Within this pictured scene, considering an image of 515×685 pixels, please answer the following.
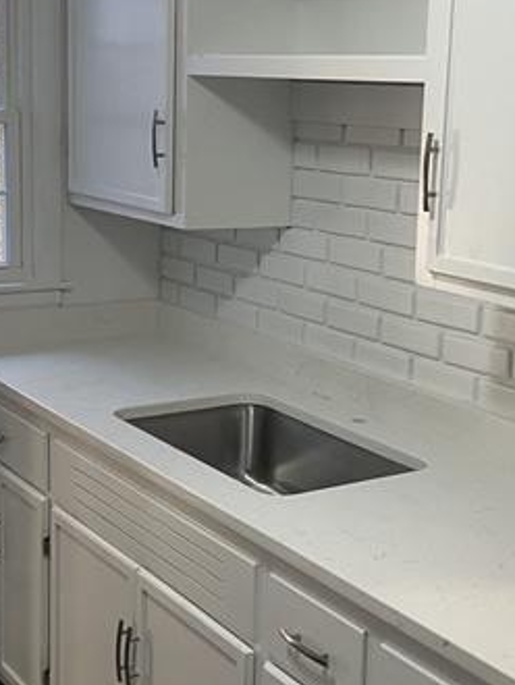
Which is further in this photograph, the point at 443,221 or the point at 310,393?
the point at 310,393

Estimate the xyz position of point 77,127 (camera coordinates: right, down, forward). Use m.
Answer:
(-0.50, -0.60, 3.33)

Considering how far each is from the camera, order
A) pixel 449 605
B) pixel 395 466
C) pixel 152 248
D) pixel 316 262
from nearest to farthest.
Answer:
pixel 449 605, pixel 395 466, pixel 316 262, pixel 152 248

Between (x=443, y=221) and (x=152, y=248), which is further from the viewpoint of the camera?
(x=152, y=248)

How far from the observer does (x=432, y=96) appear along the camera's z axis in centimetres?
206

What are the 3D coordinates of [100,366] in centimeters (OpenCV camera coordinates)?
(-42, 6, 322)

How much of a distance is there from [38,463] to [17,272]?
2.44ft

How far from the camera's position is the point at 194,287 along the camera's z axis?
353cm

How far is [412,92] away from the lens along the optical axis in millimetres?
2633

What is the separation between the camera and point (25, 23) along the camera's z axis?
3363 mm

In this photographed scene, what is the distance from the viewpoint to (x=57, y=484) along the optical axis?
2.86 m

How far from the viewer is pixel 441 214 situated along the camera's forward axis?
2.08m

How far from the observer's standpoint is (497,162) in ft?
6.39

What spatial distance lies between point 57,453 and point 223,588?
773 mm

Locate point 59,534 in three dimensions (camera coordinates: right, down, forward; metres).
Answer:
(-0.47, 0.45, 2.87)

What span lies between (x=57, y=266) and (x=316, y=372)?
37.5 inches

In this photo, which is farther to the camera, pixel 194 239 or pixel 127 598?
pixel 194 239

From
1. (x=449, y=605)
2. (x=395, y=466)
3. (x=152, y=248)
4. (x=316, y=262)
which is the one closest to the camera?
(x=449, y=605)

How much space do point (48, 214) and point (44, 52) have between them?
1.50 feet

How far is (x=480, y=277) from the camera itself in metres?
2.02

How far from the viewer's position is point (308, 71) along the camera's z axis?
8.03ft

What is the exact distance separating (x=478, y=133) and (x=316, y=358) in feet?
3.60

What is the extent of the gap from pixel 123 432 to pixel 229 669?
2.05 feet
